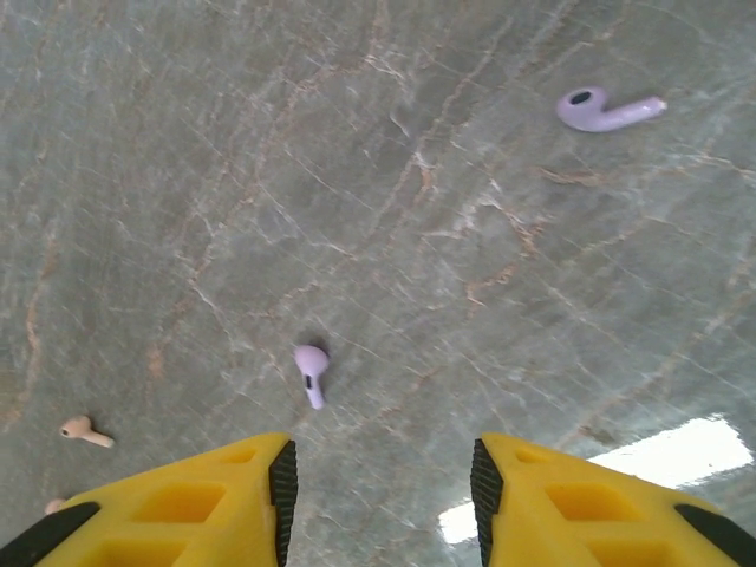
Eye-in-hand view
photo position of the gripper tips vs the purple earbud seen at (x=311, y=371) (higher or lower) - lower
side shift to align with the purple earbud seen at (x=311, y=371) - left: 3 centimeters
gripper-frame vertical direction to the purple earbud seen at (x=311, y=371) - down
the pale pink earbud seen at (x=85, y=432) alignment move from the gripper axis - left: 19 centimeters, then down: 15 centimeters
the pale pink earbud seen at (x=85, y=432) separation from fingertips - 29 centimeters
